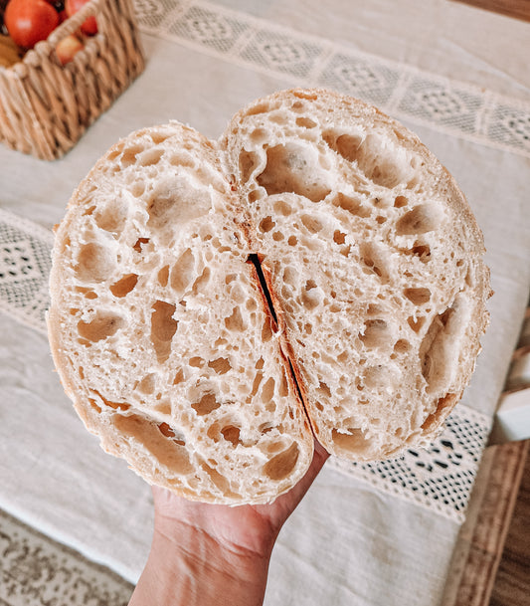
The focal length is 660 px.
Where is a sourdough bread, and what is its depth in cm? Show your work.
Location: (274, 316)
Opposite edges: (54, 358), (480, 233)
Apparent size = √((480 − 54)² + (358 − 233)²) = 444 px
Real size ≈ 21.0 cm
Depth = focal length × real size / apparent size = 660 × 21.0 / 444 = 31.2 cm
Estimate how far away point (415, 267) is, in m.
0.308
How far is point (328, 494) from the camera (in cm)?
41.8
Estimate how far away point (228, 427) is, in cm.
32.0
